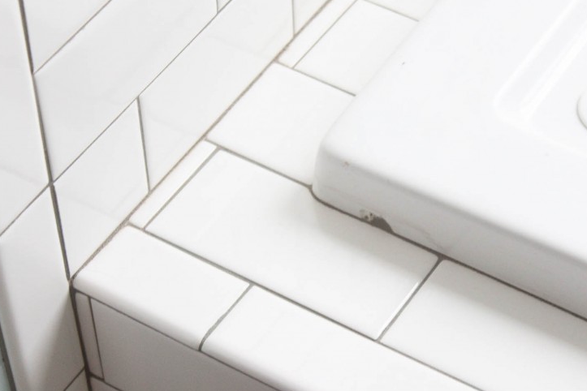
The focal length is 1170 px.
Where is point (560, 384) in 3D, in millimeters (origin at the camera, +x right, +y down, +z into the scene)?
(174, 123, 757)

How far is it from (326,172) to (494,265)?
0.14 meters

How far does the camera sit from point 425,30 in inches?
36.0

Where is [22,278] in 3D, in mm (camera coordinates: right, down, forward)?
(-177, 54, 761)

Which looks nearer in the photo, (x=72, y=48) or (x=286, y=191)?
(x=72, y=48)

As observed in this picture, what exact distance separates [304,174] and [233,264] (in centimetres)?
10

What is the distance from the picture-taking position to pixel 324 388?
76 centimetres

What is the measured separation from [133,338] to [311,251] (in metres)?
0.14

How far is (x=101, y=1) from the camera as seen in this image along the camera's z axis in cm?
72

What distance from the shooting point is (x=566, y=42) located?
945 mm

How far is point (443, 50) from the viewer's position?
2.96 feet

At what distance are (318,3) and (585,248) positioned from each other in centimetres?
36

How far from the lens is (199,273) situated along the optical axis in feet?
2.69

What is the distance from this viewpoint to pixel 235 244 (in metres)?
0.84

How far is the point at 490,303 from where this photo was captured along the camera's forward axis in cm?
80

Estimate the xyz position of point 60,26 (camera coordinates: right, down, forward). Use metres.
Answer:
(-0.14, -0.10, 0.70)

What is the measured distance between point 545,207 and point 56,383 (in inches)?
14.8

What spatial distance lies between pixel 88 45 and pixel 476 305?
0.31 metres

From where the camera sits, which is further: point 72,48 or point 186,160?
point 186,160

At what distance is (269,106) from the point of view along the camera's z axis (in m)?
0.94
